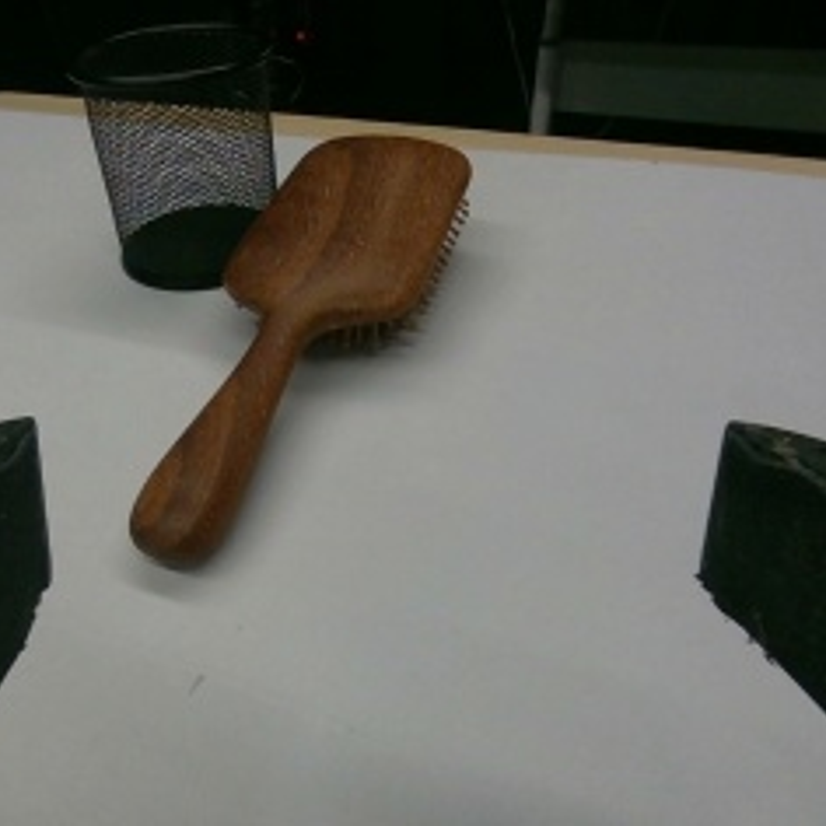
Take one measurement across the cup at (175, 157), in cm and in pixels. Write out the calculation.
Real span ≈ 7.6 cm
Edge pixels: (100, 165), (271, 149)
Span in the image = sqrt((271 - 100)^2 + (165 - 149)^2) = 172 px
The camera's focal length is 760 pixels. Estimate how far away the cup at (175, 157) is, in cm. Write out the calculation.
Depth = focal length * real span / span in the image = 760 * 7.6 / 172 = 33.6 cm
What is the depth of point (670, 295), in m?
0.332
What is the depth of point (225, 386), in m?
0.257
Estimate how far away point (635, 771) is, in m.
0.174
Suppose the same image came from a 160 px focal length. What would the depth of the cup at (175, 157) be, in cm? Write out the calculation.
Depth = focal length * real span / span in the image = 160 * 7.6 / 172 = 7.1 cm
